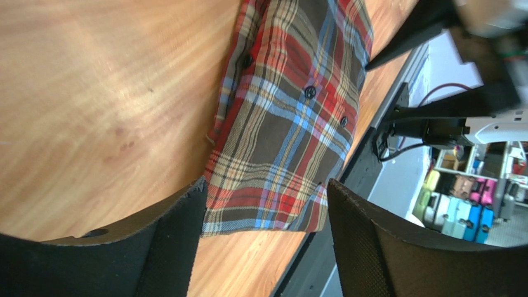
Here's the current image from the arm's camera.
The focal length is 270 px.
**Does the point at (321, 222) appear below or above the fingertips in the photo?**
In the photo, the point at (321, 222) is below the fingertips.

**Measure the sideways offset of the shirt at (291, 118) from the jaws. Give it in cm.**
I'd say 2.2cm right.

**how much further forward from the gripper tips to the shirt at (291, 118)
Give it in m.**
0.099m along the approach axis.

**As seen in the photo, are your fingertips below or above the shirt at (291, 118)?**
The fingertips appear below the shirt at (291, 118) in the photo.

